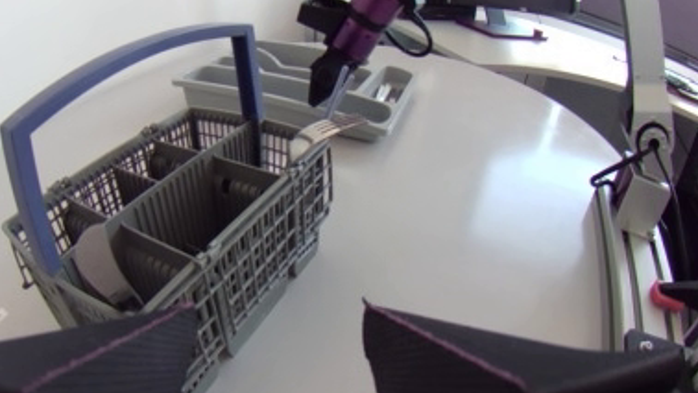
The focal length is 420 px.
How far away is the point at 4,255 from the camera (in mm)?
340

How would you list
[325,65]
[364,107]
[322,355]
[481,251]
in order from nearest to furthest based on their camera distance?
[322,355]
[481,251]
[325,65]
[364,107]

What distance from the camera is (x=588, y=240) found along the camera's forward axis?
446mm

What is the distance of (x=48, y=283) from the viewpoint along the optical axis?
0.195 m

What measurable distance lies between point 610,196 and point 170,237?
48.9cm

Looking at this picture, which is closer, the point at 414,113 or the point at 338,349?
the point at 338,349

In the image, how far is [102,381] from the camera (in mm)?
51

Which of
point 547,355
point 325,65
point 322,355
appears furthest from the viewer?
point 325,65

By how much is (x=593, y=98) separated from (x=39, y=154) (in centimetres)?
236.1

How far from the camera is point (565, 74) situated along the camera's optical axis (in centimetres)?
110.8

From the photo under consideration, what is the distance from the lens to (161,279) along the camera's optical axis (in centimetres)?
23.9

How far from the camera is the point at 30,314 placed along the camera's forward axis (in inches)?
11.29

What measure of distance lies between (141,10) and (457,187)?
0.741 m

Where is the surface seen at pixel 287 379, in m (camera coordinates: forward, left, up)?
(0.284, 0.042, -0.134)

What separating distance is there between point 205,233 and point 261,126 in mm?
105

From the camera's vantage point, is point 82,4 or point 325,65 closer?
point 325,65

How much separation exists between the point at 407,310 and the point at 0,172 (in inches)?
23.55

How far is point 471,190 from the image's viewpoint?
511 millimetres

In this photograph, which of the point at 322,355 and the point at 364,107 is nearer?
the point at 322,355

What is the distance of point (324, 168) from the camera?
342 mm

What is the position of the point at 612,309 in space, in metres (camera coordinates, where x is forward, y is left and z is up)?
(0.336, -0.258, -0.103)

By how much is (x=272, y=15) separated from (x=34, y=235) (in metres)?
1.223

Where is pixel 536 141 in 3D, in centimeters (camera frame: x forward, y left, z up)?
(65.2, -31.7, 9.2)
